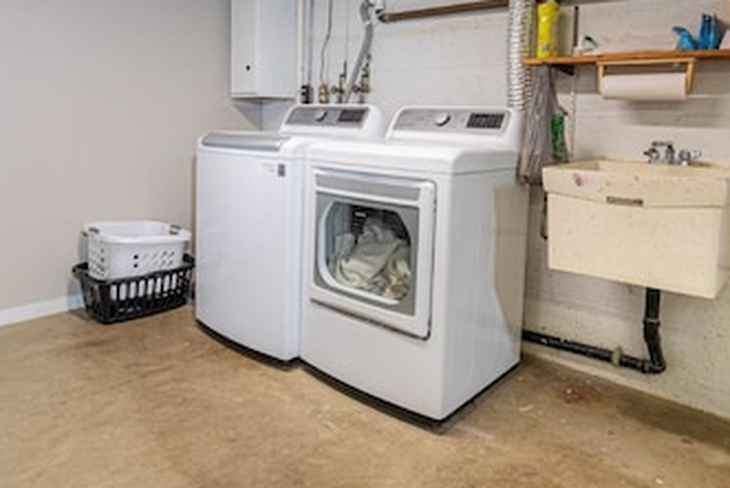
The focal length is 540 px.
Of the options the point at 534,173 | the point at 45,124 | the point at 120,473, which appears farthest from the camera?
the point at 45,124

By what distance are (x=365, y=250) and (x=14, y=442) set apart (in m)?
1.53

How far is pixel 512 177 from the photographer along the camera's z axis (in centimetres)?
239

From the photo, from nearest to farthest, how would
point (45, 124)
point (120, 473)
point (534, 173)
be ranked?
point (120, 473) → point (534, 173) → point (45, 124)

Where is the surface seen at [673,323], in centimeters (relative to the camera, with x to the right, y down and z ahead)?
(132, 31, 245)

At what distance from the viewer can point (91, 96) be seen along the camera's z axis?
123 inches

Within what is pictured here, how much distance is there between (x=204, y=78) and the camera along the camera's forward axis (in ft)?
11.9

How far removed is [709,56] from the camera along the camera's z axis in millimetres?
1959

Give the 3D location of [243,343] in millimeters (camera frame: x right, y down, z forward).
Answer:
(-612, 468, 2799)

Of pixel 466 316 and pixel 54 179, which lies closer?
pixel 466 316

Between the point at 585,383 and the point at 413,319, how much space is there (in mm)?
1017

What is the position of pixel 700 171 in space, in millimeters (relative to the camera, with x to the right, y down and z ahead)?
(1275, -294, 2085)

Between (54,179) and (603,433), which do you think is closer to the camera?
(603,433)

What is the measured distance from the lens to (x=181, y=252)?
335cm

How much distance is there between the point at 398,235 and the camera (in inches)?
99.5

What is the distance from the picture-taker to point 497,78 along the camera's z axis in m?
2.77

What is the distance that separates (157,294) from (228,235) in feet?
2.68

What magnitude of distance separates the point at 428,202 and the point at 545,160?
0.75m

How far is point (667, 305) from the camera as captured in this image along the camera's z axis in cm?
246

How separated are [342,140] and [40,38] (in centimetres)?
184

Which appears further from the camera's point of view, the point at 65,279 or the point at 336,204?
the point at 65,279

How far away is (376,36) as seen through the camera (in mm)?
3214

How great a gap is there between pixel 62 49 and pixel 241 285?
176cm
